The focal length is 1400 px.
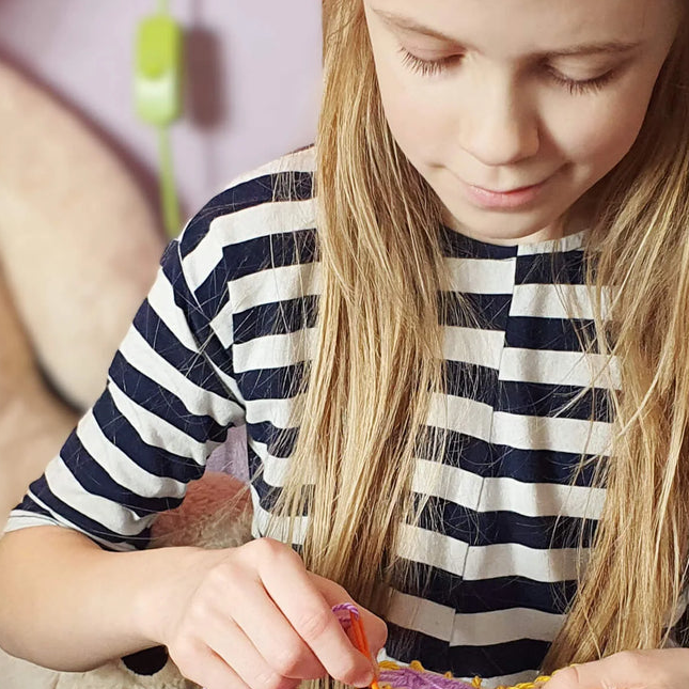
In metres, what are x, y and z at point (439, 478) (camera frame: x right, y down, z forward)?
(0.05, 0.06, 0.67)

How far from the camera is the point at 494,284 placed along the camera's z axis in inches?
26.6

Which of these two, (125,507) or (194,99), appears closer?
(125,507)

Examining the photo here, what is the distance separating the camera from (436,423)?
0.67m

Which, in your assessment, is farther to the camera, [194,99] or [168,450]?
[194,99]

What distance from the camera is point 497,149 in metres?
0.56

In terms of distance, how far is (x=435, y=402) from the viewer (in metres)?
0.67

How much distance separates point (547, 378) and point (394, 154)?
13cm

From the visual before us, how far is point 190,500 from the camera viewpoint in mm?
769

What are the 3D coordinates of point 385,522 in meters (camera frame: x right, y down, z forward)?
(0.02, 0.09, 0.67)

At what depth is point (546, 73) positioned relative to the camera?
56 cm

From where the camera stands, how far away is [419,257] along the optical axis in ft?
2.19

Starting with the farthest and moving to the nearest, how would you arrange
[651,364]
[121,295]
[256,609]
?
[121,295], [651,364], [256,609]

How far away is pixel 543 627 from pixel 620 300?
17 centimetres

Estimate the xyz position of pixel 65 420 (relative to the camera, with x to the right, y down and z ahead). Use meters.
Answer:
(-0.19, 0.05, 0.93)

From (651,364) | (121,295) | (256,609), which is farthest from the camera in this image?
(121,295)

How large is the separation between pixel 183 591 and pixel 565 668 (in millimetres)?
171

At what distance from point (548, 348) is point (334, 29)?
0.60 feet

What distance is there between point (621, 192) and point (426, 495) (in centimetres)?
17

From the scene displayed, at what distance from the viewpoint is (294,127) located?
95 cm

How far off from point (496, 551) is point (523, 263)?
5.6 inches

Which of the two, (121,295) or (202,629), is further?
(121,295)

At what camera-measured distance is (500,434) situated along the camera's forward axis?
0.67 metres
